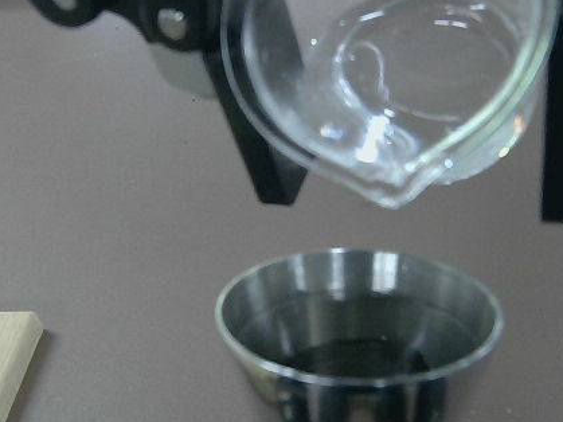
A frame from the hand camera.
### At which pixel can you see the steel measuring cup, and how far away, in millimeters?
x=359, y=331, 124 mm

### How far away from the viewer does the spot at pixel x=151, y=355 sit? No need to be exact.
346 mm.

